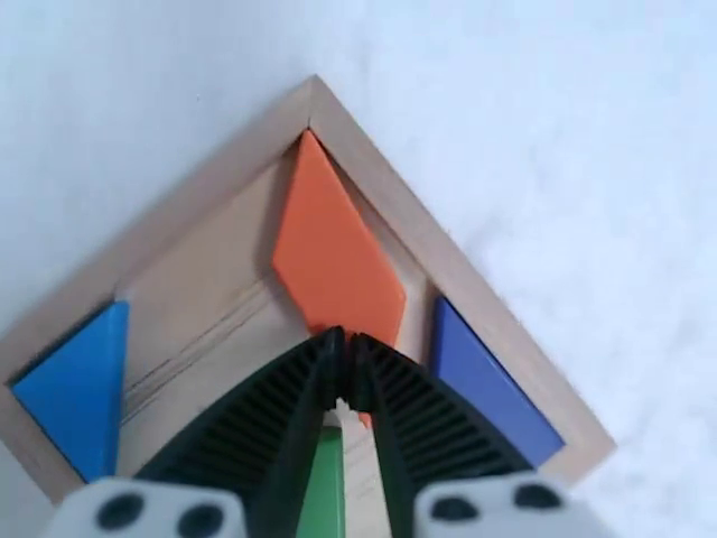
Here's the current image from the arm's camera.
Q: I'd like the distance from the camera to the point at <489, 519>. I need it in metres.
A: Estimated at 0.071 m.
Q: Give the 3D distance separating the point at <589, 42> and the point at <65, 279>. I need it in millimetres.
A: Approximately 146 mm.
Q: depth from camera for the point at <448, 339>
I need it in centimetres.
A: The camera is 13.1 cm from the point at <448, 339>.
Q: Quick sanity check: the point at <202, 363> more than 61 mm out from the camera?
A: yes
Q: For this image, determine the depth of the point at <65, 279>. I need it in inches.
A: 5.2 in or so.
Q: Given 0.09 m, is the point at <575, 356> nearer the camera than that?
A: no
